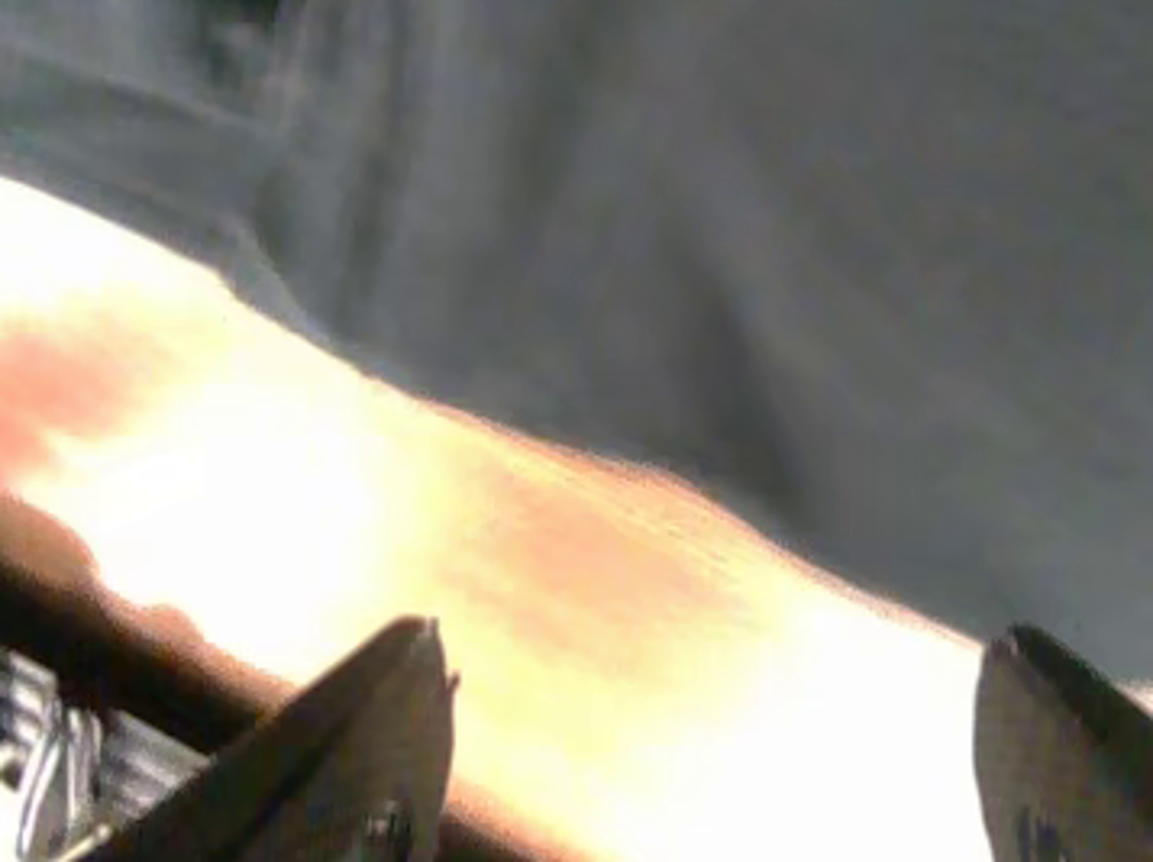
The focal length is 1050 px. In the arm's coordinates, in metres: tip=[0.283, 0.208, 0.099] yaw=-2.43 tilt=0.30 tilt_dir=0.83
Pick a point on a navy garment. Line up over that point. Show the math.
Navy garment: pixel (918, 114)
Going straight down, the gripper lands at: (880, 260)
Error right in the picture ≈ 0.005 m
Error up in the picture ≈ 0.025 m
Picture right, in the arm's axes = (cos(yaw), sin(yaw)) = (cos(-2.43), sin(-2.43)) = (-0.757, -0.653)
Picture up, in the arm's axes = (-sin(yaw), cos(yaw)) = (0.653, -0.757)
Move = error right × picture right + error up × picture up = 0.005 × (-0.757, -0.653) + 0.025 × (0.653, -0.757) = (0.013, -0.022) m
Target = tip + move = (0.283, 0.208) + (0.013, -0.022) = (0.296, 0.186) m
Distance to move = √(0.013² + (-0.022)²) = 0.026 m
Lined up to begin with (within 0.02 m)? 0.026 ≥ 0.02, so no
